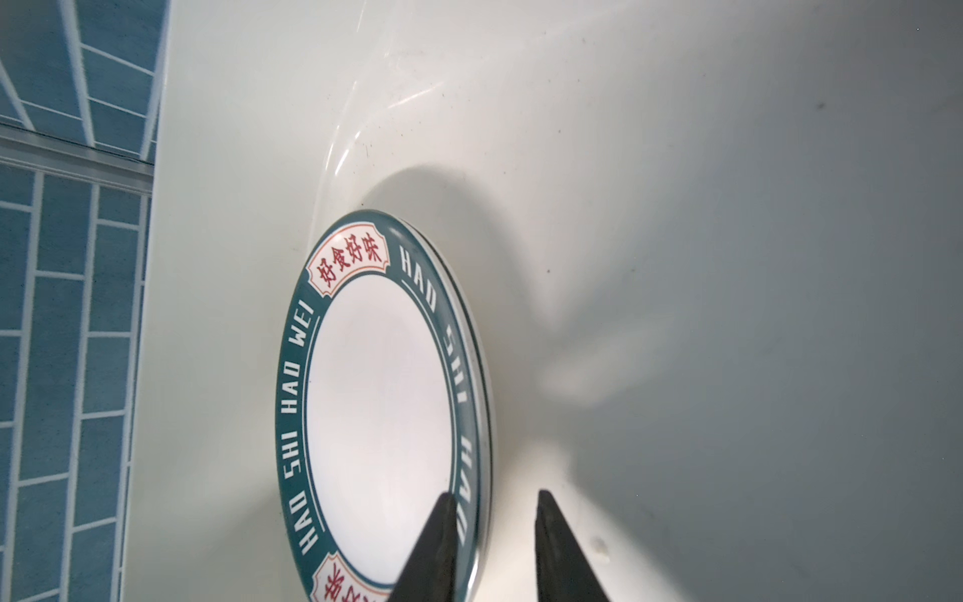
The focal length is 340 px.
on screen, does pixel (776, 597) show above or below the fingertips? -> below
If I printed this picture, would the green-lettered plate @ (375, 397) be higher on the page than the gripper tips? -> yes
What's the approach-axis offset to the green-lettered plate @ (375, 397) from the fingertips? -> around 6.6 centimetres
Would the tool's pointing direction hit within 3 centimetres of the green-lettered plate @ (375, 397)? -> no
